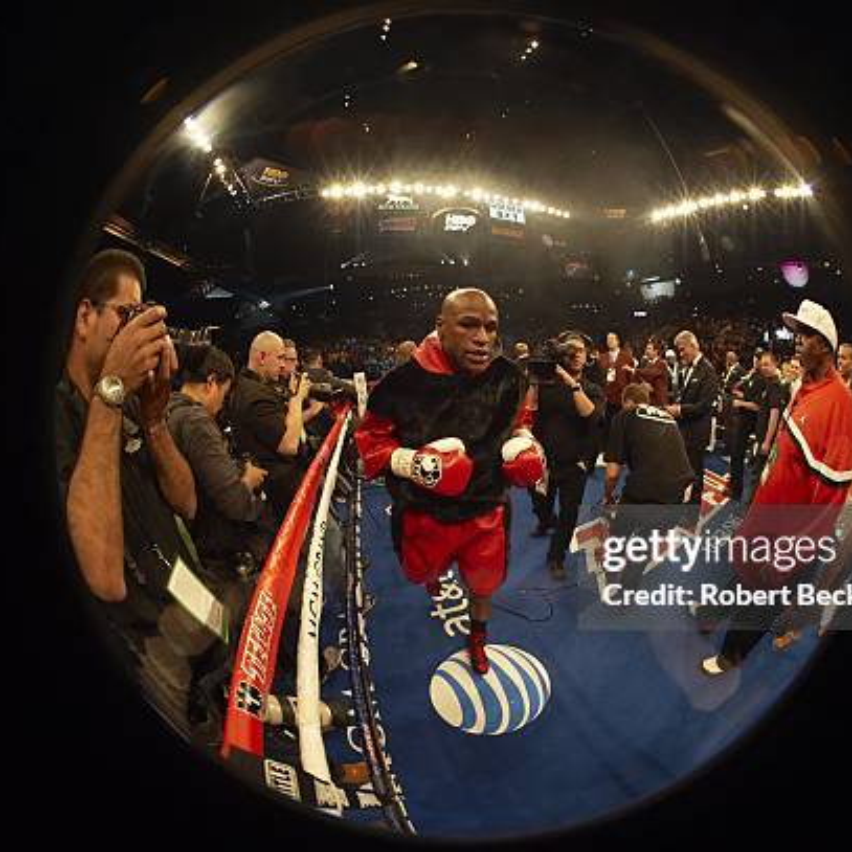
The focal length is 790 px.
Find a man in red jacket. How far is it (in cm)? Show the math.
Location: (453, 453)
Opposite edges: (453, 294), (478, 670)
Apparent size = √((478 − 453)² + (670 − 294)²) = 377 px
Actual size ≈ 156.2 cm
Distance from the camera = focal length × actual size / apparent size = 790 × 156.2 / 377 = 327.3 cm
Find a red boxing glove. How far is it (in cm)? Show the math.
Location: (436, 465)
Opposite edges: (392, 463), (469, 469)
Apparent size = √((469 − 392)² + (469 − 463)²) = 77 px
Actual size ≈ 32.3 cm
Distance from the camera = focal length × actual size / apparent size = 790 × 32.3 / 77 = 331.4 cm
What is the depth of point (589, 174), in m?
3.179
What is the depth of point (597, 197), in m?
3.158
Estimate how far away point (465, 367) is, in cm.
318.8
